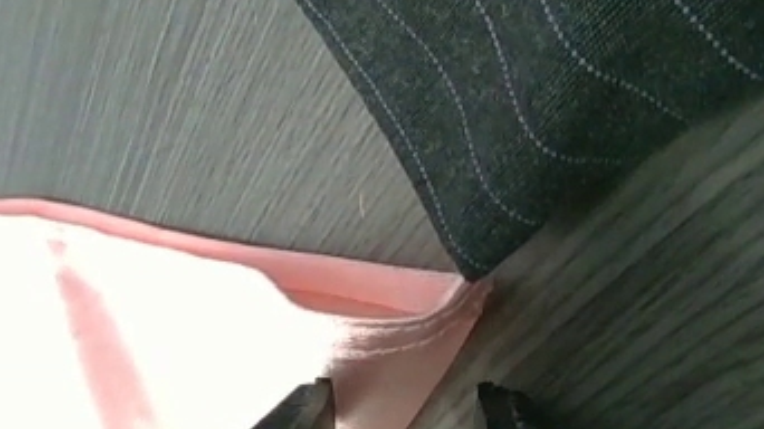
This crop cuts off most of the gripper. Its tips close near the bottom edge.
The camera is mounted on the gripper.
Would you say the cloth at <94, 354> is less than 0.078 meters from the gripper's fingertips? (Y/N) N
